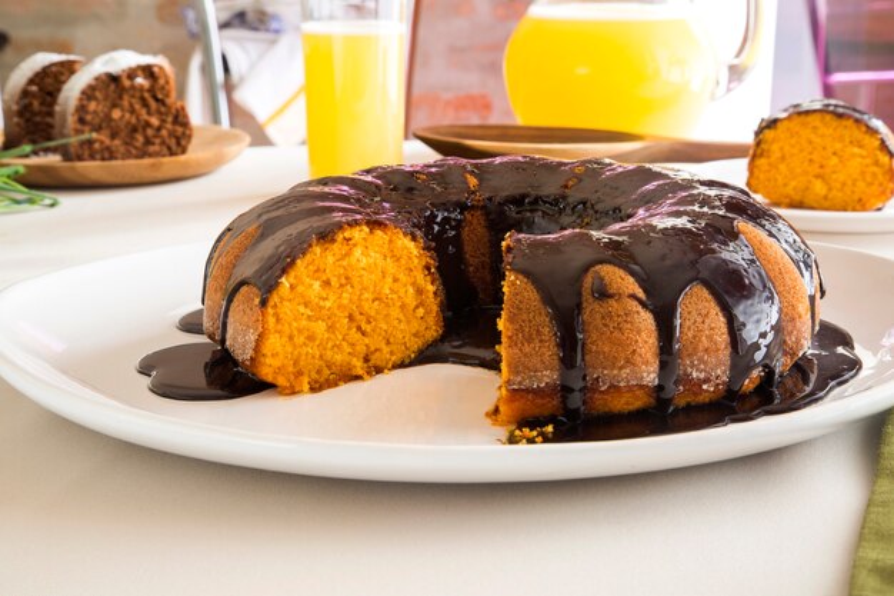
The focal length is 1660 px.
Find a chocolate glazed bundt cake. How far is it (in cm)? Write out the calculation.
Pixel: (534, 256)
Endpoints: (209, 269), (817, 290)
Size in the image = √((817 − 209)² + (290 − 269)²) = 608 px
True size ≈ 25.3 cm
Depth = focal length × true size / size in the image = 1660 × 25.3 / 608 = 69.1 cm
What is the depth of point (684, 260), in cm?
65.4
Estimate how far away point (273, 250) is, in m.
0.696
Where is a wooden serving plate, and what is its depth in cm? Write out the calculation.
Pixel: (570, 145)
Endpoints: (413, 133), (747, 153)
Size in the image = √((747 − 413)² + (153 − 133)²) = 335 px
True size ≈ 19.0 cm
Depth = focal length × true size / size in the image = 1660 × 19.0 / 335 = 94.1 cm
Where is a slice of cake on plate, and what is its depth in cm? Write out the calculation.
Pixel: (123, 109)
Endpoints: (56, 109), (186, 112)
Size in the image = √((186 − 56)² + (112 − 109)²) = 130 px
True size ≈ 8.0 cm
Depth = focal length × true size / size in the image = 1660 × 8.0 / 130 = 102.2 cm
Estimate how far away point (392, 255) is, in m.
0.736
